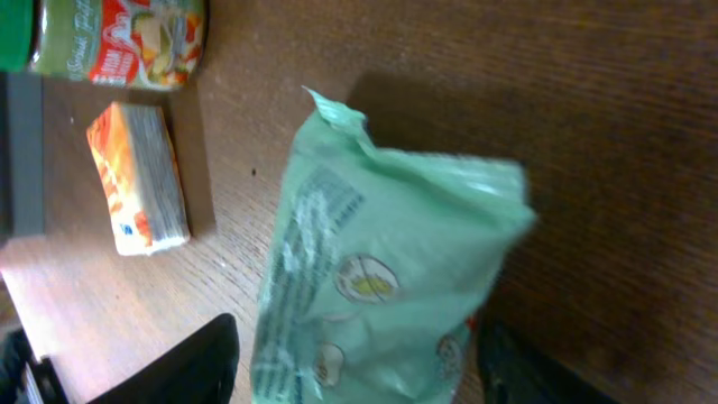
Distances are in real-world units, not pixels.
How far off is pixel <319, 20> from pixel <387, 92>? Roughly is fine. Spell it out.
Forty millimetres.
How far off is pixel <531, 198> from pixel <570, 23>? Roughly is fine. Spell it out.
Forty millimetres.
How far off is pixel <497, 127> from pixel <686, 108>? Roughly is fine. Spell it out.
Thirty-five millimetres.
